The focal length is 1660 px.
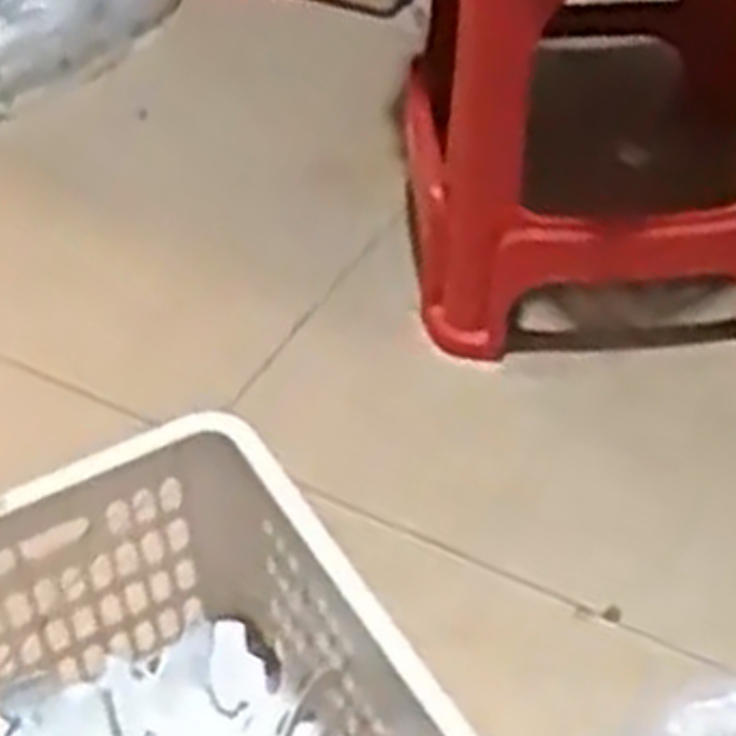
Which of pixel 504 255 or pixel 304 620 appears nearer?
pixel 304 620

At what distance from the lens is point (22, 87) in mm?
1660

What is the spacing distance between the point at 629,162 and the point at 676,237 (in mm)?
266

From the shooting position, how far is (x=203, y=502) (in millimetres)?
1089

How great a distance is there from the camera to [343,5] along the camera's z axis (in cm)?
175.6

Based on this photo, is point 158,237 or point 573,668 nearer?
point 573,668

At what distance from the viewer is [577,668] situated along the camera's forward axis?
1200 millimetres

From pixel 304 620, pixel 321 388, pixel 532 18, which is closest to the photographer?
pixel 304 620

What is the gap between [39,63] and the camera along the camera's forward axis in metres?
1.651

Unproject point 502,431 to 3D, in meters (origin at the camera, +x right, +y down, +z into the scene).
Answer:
(0.116, 0.054, 1.422)

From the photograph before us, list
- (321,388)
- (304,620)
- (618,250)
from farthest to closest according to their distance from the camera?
(321,388) → (618,250) → (304,620)

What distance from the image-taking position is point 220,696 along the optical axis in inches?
45.16

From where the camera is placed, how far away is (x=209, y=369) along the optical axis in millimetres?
1565

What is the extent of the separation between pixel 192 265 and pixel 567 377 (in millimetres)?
415

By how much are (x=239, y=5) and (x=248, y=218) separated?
0.265 metres

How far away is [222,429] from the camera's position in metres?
1.054

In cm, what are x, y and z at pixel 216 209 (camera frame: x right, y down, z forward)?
(-14.8, -15.5, 164.2)

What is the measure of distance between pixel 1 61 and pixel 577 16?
56.5cm

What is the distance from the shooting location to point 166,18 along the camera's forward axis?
1.718 meters

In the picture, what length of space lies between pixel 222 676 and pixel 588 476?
0.400 meters

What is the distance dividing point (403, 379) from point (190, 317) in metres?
0.240

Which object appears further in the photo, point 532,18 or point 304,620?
point 532,18

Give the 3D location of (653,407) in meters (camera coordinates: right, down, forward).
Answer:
(0.242, 0.034, 1.395)
